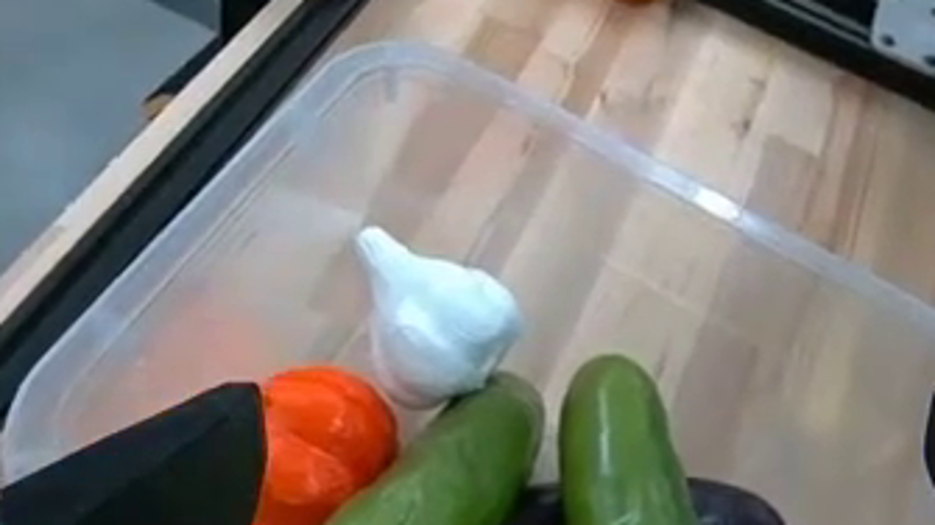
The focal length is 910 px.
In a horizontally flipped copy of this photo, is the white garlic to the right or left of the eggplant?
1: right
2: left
1: right
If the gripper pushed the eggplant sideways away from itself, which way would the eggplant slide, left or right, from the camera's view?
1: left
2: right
2: right
